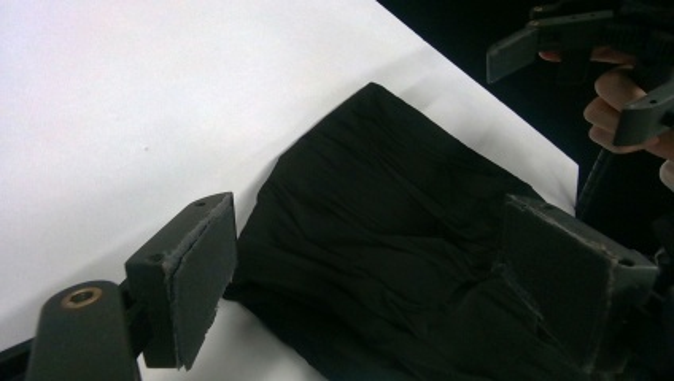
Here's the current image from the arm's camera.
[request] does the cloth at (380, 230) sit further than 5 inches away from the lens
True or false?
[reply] true
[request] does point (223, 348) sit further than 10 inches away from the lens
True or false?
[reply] false
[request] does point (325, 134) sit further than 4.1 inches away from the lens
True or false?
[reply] true
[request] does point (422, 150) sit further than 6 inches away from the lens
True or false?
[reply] true
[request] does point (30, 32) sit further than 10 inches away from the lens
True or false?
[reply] false
